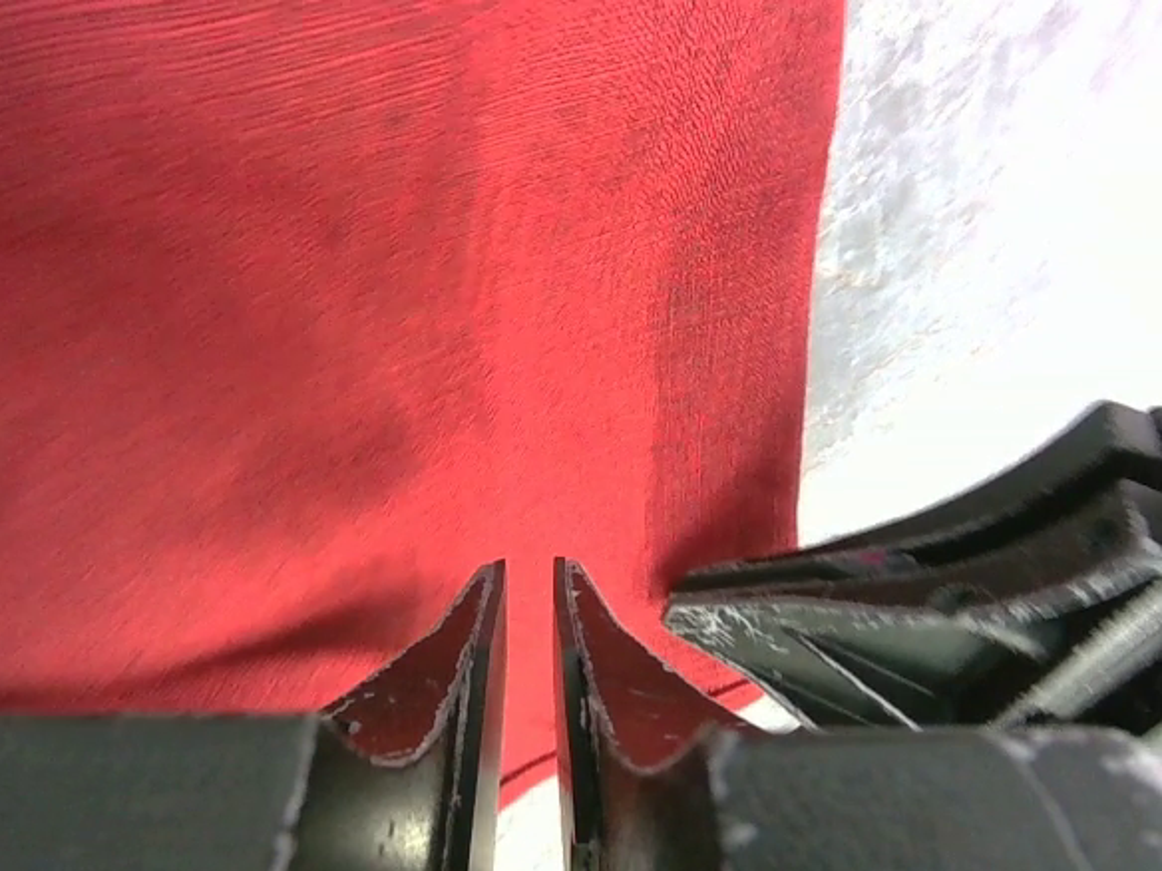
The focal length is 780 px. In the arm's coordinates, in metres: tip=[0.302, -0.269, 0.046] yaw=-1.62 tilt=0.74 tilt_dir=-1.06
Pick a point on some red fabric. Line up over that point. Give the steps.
Red fabric: at (301, 309)
Spot straight below the gripper: (424, 496)
Offset right in the picture ≈ -0.022 m
Offset up in the picture ≈ 0.048 m
Picture right, in the arm's axes = (cos(yaw), sin(yaw)) = (cos(-1.62), sin(-1.62)) = (-0.049, -0.999)
Picture up, in the arm's axes = (-sin(yaw), cos(yaw)) = (0.999, -0.049)
Move = offset right × picture right + offset up × picture up = -0.022 × (-0.049, -0.999) + 0.048 × (0.999, -0.049) = (0.049, 0.020) m
New position = tip + move = (0.302, -0.269) + (0.049, 0.020) = (0.351, -0.249) m
Distance to move = √(0.049² + 0.020²) = 0.053 m
Lined up before the move (within 0.02 m)? 0.053 ≥ 0.02, so no
